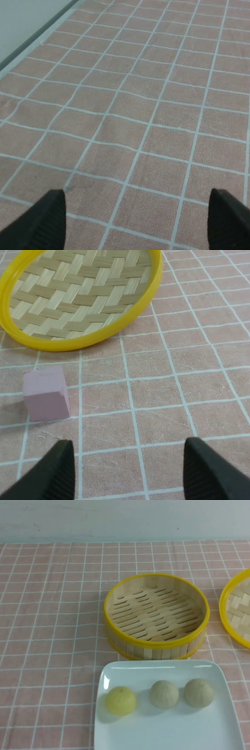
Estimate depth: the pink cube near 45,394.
about 10.5 inches

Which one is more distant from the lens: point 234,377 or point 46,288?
point 46,288

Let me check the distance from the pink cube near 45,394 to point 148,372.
about 4.4 inches

